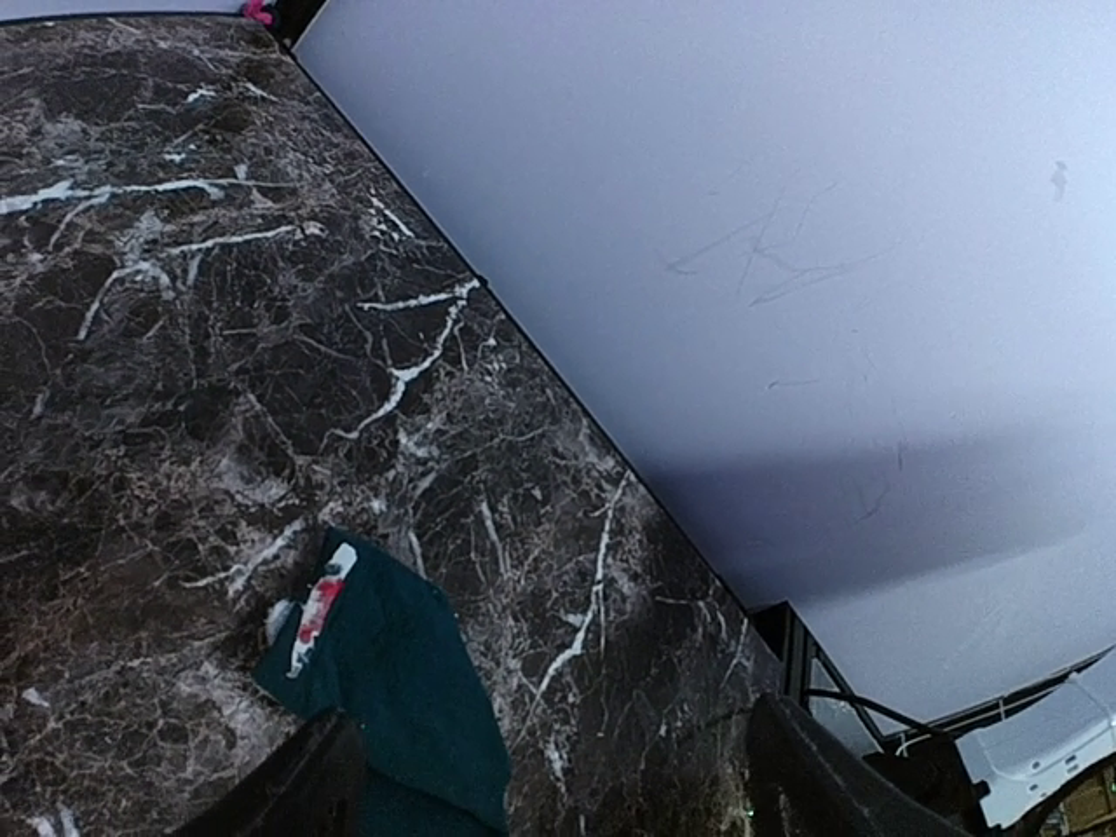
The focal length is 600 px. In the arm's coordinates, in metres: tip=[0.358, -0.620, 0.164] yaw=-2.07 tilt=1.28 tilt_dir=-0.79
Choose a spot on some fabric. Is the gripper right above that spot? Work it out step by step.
Fabric: pixel (386, 658)
Going straight down, the gripper lands at: (264, 777)
Gap right in the image ≈ 0.033 m
Gap up in the image ≈ 0.053 m
Image right, in the arm's axes = (cos(yaw), sin(yaw)) = (cos(-2.07), sin(-2.07)) = (-0.479, -0.878)
Image up, in the arm's axes = (-sin(yaw), cos(yaw)) = (0.878, -0.479)
Move = gap right · image right + gap up · image up = 0.033 · (-0.479, -0.878) + 0.053 · (0.878, -0.479) = (0.031, -0.054) m
Goal = tip + move = (0.358, -0.620) + (0.031, -0.054) = (0.389, -0.674) m
Length of the move = √(0.031² + (-0.054)²) = 0.062 m
Lined up (within 0.02 m)? 0.062 ≥ 0.02, so no
